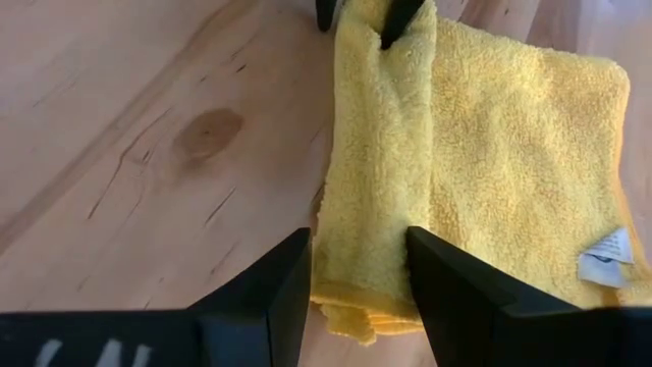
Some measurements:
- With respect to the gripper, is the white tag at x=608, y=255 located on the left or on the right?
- Right.
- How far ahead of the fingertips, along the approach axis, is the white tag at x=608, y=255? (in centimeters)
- 3.6 cm.
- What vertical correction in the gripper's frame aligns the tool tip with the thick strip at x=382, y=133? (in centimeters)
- 3.1 cm up.
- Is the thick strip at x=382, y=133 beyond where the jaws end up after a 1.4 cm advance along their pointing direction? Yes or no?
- Yes.
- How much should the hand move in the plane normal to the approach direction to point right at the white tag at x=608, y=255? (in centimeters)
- 12.0 cm right, then 2.9 cm down.
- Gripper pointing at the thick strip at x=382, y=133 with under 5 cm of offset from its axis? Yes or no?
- Yes.
